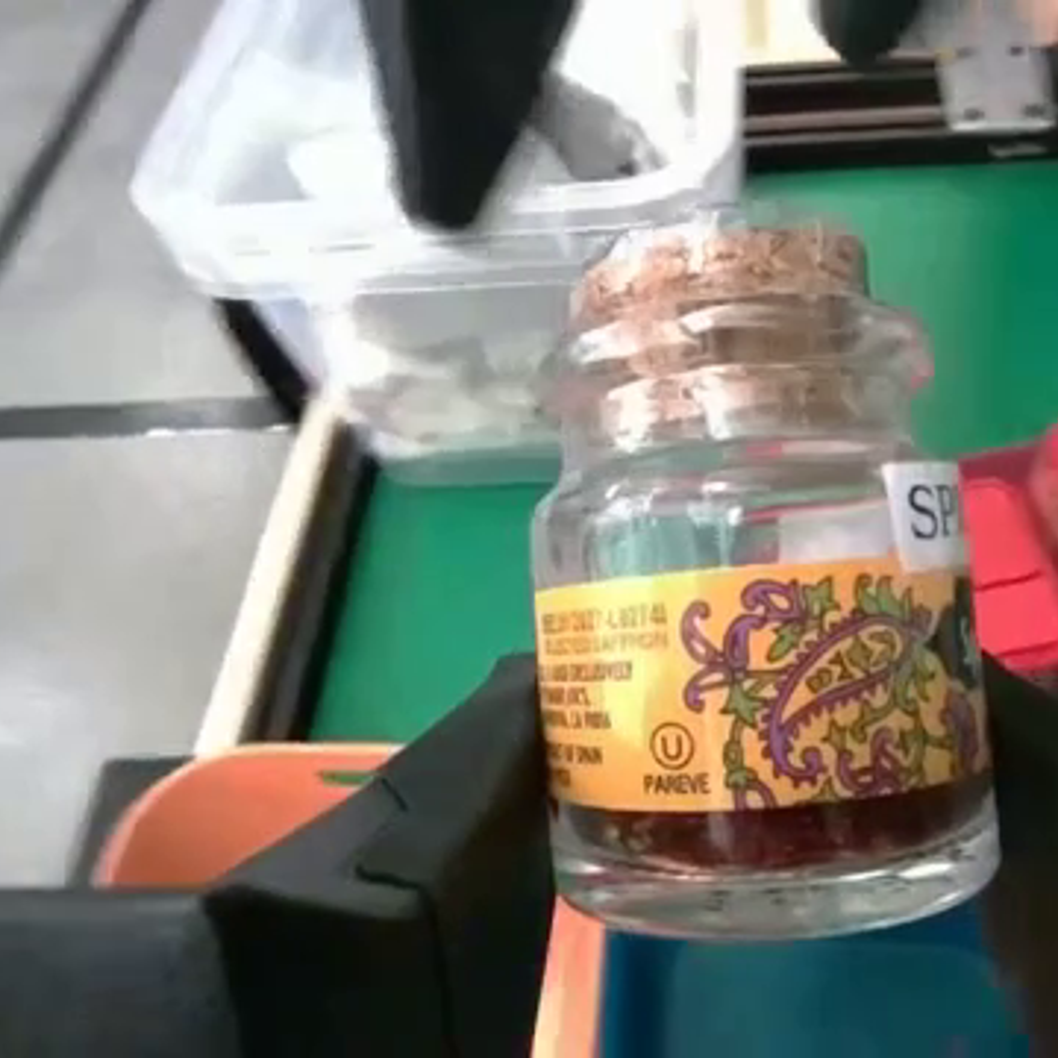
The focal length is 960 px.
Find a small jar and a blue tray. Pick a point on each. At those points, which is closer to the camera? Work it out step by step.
Small jar: pixel (753, 601), depth ≈ 7.5 cm
Blue tray: pixel (871, 994), depth ≈ 31.7 cm
Depths: 7.5 < 31.7
Closer: small jar
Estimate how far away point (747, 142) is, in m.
0.534
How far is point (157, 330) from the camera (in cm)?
170.7
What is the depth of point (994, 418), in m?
0.432
